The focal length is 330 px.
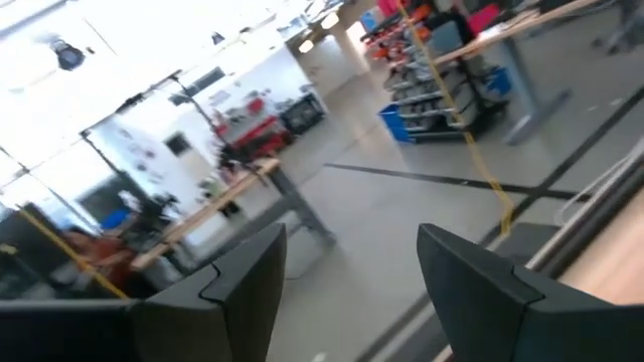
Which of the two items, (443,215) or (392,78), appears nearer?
(443,215)

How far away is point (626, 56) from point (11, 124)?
219.14 inches

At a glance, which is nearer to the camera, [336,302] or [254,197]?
[336,302]

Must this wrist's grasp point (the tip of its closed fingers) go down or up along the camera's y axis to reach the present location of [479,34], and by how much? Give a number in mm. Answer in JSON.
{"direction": "up", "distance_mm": 1005}

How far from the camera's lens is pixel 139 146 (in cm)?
360.6

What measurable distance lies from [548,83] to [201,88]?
386.7 centimetres

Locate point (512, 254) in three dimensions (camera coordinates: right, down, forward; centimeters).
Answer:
(35.4, 13.3, 60.8)

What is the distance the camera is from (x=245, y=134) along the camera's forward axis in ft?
14.936

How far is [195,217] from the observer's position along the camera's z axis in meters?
2.438

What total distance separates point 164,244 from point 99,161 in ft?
6.027

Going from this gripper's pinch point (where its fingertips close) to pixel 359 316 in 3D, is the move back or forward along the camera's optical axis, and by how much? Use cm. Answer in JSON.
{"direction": "forward", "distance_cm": 168.0}

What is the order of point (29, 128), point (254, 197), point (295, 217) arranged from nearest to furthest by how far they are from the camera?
point (295, 217) → point (29, 128) → point (254, 197)

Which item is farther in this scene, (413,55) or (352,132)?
(352,132)

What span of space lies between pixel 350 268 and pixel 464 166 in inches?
46.68

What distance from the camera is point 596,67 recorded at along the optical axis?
8.399 feet

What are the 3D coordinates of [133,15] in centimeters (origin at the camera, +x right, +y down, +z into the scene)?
(-219.8, -193.6, 370.2)

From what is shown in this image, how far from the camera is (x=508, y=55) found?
2.331m

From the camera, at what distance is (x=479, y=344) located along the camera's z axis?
73 mm

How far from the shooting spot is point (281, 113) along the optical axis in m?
4.723

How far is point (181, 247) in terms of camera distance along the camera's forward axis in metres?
2.975

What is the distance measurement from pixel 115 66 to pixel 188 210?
2.226m

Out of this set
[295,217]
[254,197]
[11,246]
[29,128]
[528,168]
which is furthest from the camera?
[254,197]

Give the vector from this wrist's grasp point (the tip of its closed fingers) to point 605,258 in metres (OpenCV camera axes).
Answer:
(0.286, 0.060, 0.230)

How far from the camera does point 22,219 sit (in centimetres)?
160.3

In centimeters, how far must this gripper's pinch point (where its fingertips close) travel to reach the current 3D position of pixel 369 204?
284.2

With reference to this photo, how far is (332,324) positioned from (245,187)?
3.699 feet

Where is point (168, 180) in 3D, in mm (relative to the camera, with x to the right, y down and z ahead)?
(-1611, -36, 3348)
